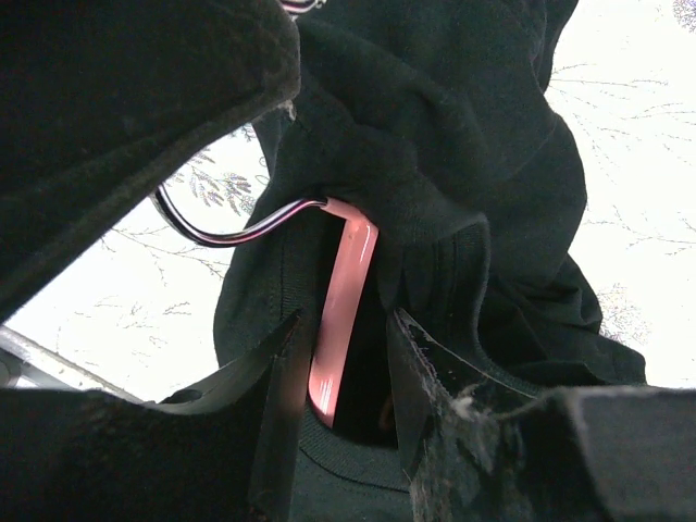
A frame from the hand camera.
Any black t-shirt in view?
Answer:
Yep
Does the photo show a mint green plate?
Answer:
Nope
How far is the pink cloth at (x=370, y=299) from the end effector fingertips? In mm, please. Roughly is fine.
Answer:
Not in frame
